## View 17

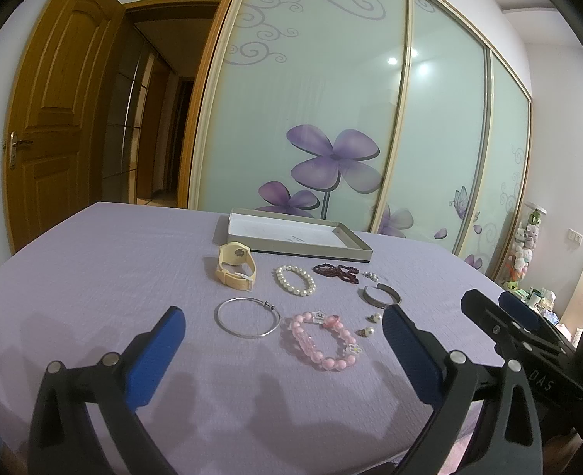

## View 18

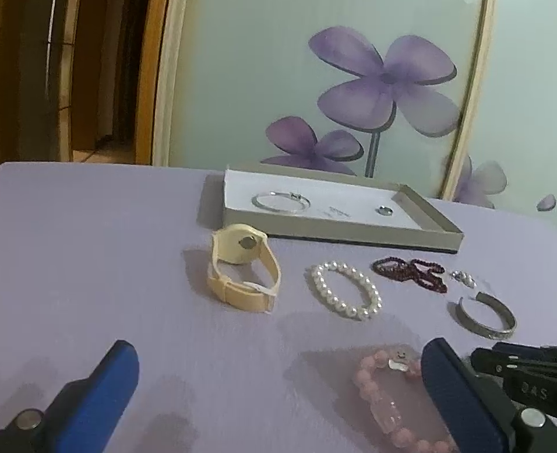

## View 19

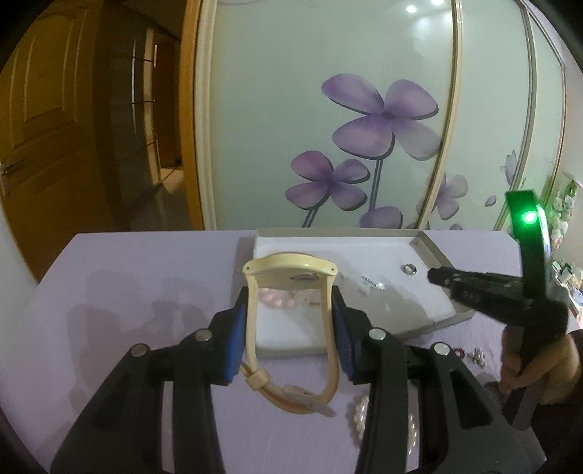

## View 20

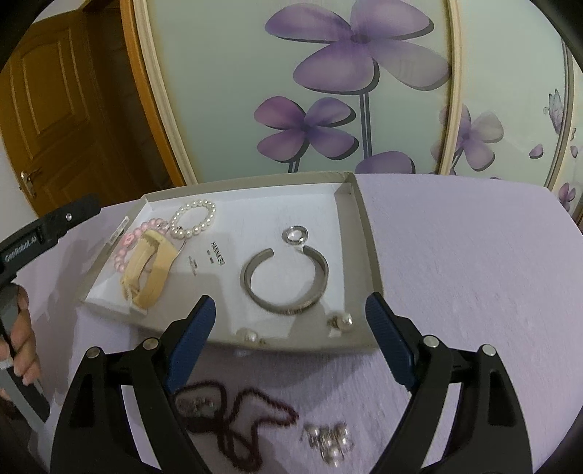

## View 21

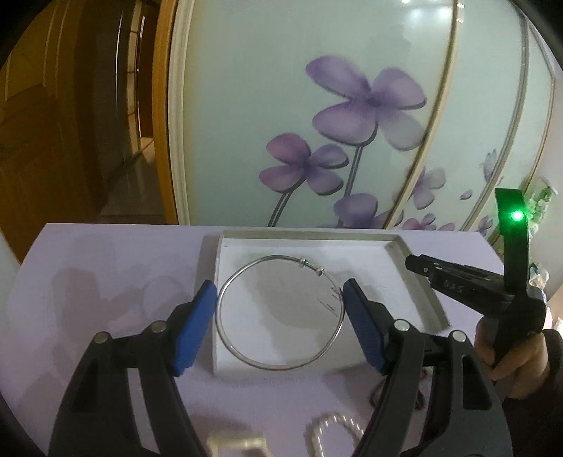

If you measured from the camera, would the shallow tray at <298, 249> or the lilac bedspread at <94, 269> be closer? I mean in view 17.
lilac bedspread
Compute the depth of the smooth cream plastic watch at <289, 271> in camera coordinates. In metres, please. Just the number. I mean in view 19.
0.109
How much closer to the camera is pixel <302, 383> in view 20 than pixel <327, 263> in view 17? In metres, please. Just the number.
0.311
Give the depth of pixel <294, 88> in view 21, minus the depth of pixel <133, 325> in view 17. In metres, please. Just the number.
0.283
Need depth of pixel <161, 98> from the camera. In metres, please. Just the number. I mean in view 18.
0.785
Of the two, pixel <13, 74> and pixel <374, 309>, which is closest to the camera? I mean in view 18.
pixel <374, 309>
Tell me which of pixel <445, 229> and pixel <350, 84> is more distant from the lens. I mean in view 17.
pixel <445, 229>
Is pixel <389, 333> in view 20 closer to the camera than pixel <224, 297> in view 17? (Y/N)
Y
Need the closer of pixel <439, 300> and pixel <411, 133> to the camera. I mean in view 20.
pixel <439, 300>
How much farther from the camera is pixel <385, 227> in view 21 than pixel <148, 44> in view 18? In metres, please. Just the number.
0.164
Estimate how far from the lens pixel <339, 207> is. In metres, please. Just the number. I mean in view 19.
0.751
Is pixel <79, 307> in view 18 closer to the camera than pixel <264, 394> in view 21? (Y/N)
N
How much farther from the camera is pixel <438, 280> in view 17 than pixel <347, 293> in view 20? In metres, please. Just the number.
0.309
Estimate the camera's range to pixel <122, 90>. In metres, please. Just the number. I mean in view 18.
3.323
